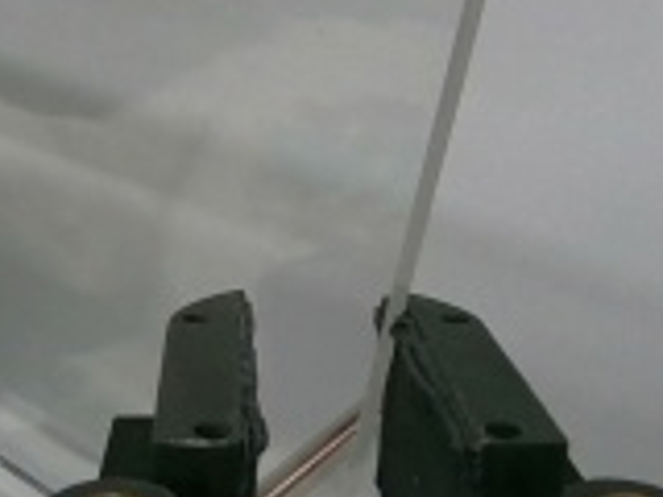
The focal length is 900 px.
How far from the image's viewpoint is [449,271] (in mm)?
183

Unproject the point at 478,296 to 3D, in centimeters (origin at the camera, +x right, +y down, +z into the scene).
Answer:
(2.8, 1.0, 17.8)

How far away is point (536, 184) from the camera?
0.637ft

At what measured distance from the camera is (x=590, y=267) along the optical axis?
0.18m

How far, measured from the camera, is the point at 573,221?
0.614 ft

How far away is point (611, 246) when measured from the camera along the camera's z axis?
18.2 cm

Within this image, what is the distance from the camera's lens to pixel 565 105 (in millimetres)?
208

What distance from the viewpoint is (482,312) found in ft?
0.57

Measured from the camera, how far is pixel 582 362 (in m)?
0.17

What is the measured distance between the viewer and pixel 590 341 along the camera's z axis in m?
0.17

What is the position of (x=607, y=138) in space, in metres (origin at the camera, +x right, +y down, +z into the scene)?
(0.058, -0.023, 0.201)
